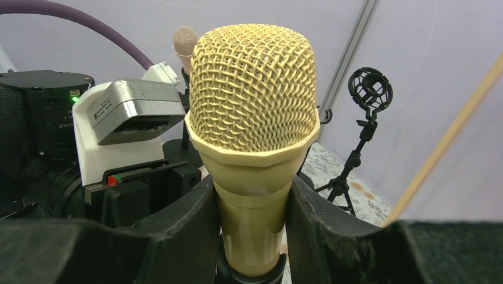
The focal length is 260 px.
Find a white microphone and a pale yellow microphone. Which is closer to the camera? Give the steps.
White microphone: pixel (185, 38), depth ≈ 42.6 cm
Pale yellow microphone: pixel (252, 119), depth ≈ 7.8 cm
Compare the depths: 7.8 < 42.6
Answer: pale yellow microphone
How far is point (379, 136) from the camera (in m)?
0.727
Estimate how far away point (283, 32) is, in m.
0.083
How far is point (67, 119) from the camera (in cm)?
18.2
